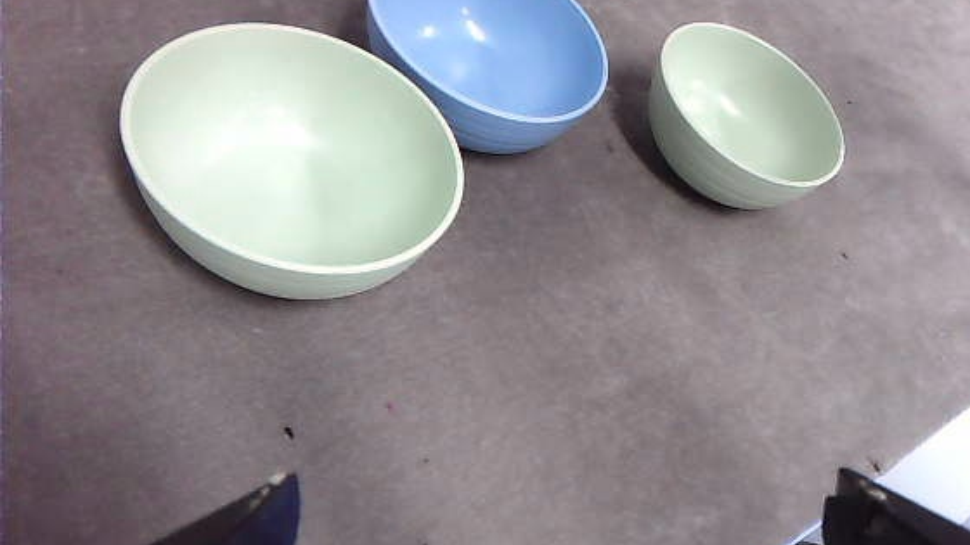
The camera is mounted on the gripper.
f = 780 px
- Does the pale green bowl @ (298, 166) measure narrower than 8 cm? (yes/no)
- no
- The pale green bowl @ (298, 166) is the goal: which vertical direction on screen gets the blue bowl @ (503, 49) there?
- down
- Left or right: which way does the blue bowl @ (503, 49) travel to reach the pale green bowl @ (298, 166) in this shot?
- left
